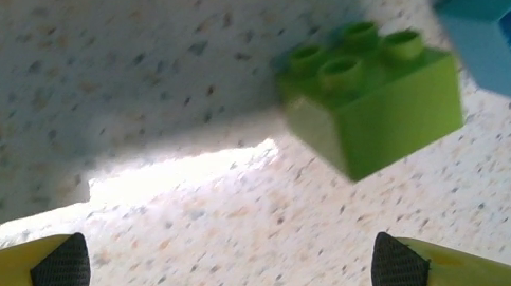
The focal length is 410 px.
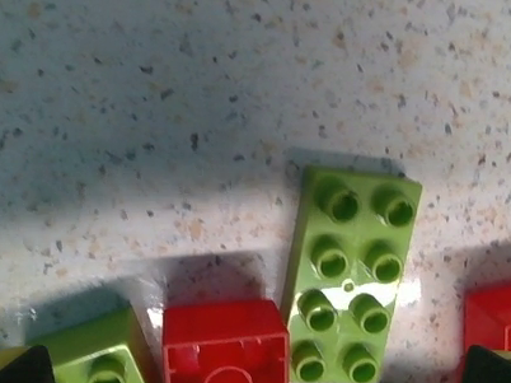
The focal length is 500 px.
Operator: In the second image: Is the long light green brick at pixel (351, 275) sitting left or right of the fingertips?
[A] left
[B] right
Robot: B
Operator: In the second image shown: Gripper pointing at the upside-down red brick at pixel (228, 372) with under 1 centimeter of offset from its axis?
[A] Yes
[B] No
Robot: B
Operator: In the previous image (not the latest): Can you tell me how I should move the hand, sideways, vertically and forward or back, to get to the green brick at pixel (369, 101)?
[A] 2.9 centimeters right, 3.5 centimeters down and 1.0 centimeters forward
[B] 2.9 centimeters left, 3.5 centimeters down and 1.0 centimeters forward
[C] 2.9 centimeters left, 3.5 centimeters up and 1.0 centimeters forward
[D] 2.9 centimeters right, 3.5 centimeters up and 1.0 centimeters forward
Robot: D
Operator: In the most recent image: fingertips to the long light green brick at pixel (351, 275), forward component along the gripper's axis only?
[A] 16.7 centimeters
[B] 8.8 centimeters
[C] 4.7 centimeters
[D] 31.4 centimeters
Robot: C
